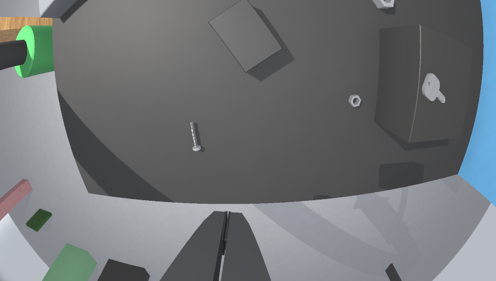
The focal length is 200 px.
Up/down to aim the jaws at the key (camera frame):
up
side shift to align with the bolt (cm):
left 5.2
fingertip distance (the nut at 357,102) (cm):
19.4
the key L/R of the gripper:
right
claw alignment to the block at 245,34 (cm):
right 0.7, up 10.9
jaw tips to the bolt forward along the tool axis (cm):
12.0
